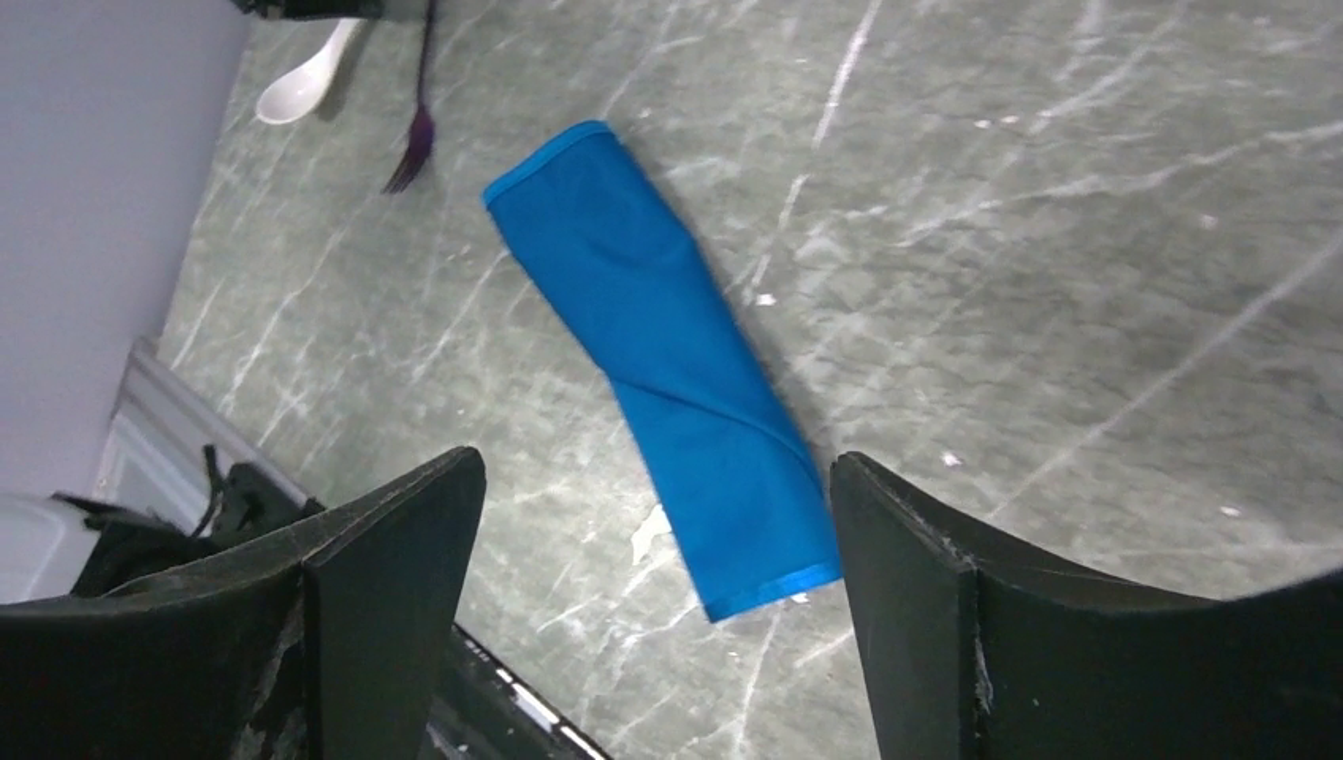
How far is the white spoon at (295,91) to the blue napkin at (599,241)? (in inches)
It's about 12 inches.
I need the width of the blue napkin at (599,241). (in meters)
0.07 meters
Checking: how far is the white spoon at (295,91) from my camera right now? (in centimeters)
It's about 50 centimeters away.
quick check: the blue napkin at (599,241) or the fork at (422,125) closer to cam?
The blue napkin is nearer the lens.
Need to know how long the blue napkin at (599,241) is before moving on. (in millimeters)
255 millimeters, roughly.
